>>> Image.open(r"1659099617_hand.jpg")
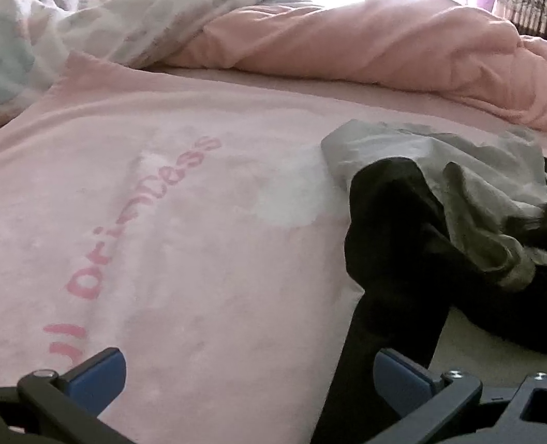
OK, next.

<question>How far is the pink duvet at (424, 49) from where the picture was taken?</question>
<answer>55.2 cm.</answer>
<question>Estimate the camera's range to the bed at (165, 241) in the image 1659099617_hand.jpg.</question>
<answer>Somewhere near 27.9 cm.</answer>
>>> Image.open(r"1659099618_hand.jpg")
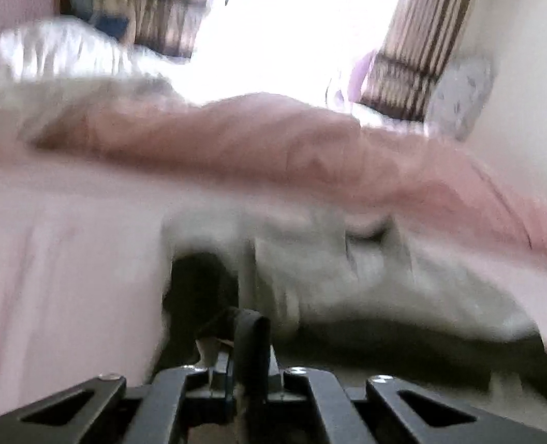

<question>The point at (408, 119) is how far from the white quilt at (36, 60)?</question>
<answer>239.9 cm or so.</answer>
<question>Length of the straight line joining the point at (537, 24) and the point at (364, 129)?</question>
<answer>Looks like 188.6 cm.</answer>
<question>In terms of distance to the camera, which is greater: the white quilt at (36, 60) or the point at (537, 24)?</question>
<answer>It would be the point at (537, 24).</answer>
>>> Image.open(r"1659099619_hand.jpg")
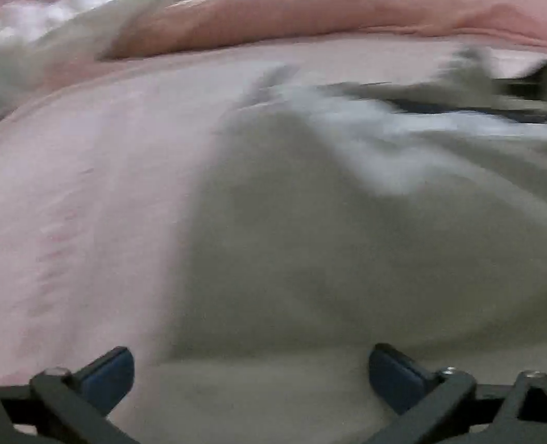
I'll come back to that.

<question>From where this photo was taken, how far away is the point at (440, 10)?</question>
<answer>Depth: 69.6 cm.</answer>
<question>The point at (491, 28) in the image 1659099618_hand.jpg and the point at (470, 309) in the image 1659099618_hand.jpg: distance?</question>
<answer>Close to 259.1 cm.</answer>
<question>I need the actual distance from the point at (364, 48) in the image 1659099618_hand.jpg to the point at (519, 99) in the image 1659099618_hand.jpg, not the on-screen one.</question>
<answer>It's about 121.4 cm.</answer>
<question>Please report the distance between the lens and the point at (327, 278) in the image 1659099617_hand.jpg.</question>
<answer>Depth: 26.5 cm.</answer>
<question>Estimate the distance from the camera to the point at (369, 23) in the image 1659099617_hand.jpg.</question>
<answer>Roughly 54.3 cm.</answer>
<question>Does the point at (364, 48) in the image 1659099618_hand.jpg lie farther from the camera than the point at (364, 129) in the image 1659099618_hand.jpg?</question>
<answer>yes</answer>
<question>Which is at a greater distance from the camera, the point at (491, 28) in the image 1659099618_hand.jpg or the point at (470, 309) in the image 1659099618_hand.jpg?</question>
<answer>The point at (491, 28) in the image 1659099618_hand.jpg.</answer>
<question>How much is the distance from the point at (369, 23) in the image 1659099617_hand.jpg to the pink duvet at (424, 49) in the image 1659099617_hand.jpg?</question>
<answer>They're about 9.9 cm apart.</answer>
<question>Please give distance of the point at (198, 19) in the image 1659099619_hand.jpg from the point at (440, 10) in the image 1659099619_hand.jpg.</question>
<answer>51.1 cm</answer>
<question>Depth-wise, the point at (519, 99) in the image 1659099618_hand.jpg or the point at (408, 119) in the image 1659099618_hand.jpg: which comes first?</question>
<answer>The point at (519, 99) in the image 1659099618_hand.jpg, I think.</answer>
